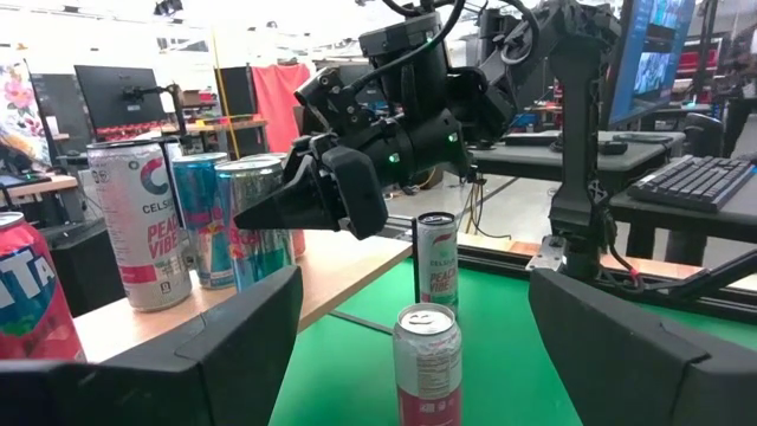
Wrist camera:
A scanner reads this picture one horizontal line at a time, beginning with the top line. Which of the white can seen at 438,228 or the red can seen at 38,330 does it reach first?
The white can.
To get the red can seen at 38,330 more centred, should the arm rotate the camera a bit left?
Yes.
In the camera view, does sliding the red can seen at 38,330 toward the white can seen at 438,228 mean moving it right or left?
Right.
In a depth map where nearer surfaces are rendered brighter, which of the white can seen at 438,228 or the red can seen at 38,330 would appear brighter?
The red can.
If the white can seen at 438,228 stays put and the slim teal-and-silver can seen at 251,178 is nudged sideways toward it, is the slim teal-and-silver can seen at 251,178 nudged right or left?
Right.
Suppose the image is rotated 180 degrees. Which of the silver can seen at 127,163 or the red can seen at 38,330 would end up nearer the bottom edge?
The silver can.
